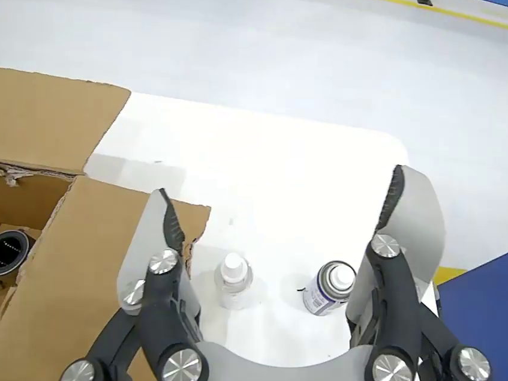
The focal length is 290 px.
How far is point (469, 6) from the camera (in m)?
2.47
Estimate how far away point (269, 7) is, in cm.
209.1
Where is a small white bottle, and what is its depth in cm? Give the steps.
Pixel: (233, 274)
Edges: (215, 280), (252, 280)
Apparent size = 252 − 215 = 37 px
True size ≈ 4.5 cm
Depth = focal length × true size ÷ apparent size = 290 × 4.5 ÷ 37 = 35.3 cm
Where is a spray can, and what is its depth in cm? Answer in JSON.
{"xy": [331, 285], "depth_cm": 29.6}
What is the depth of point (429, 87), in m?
1.81
